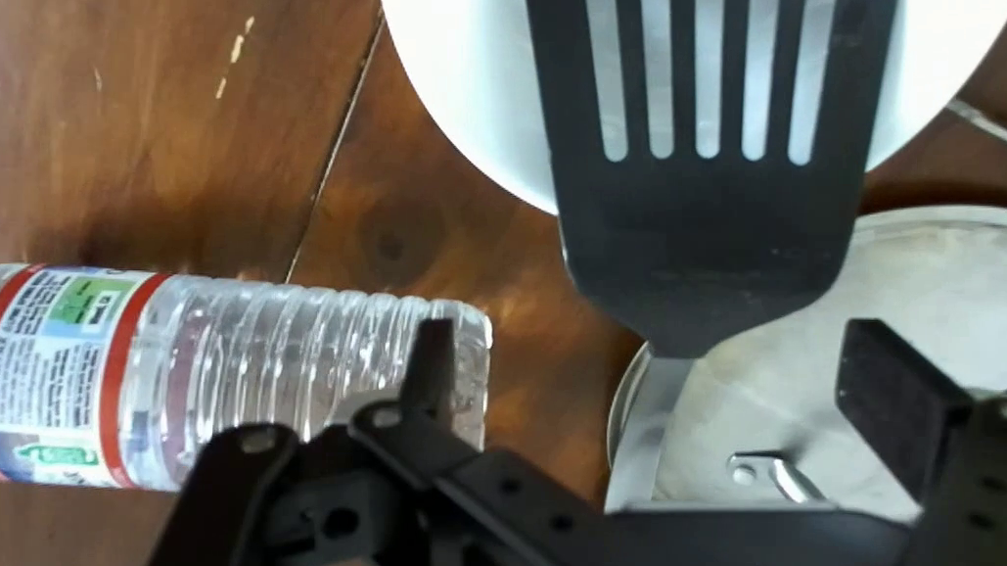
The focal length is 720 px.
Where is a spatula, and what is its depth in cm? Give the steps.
Position in the image: (708, 228)
Opposite edges: (556, 192), (859, 192)
Size in pixels = 859 - 556 = 303 px
True size ≈ 6.9 cm
Distance = focal length · true size / size in pixels = 720 · 6.9 / 303 = 16.4 cm
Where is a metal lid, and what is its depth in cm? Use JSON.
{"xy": [994, 287], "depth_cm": 23.2}
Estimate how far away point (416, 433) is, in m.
0.110
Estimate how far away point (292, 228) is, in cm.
22.9
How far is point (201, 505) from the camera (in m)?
0.093
